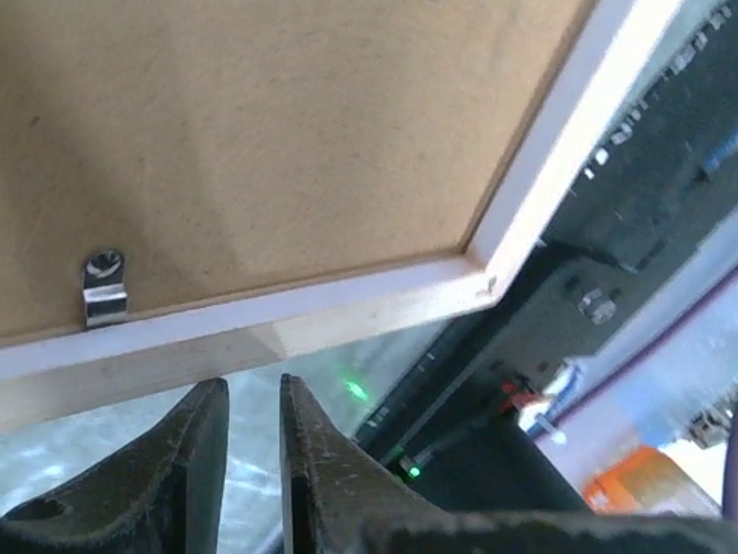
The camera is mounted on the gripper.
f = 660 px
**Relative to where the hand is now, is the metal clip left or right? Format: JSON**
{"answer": "left"}

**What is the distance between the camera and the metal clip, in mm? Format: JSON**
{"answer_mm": 134}

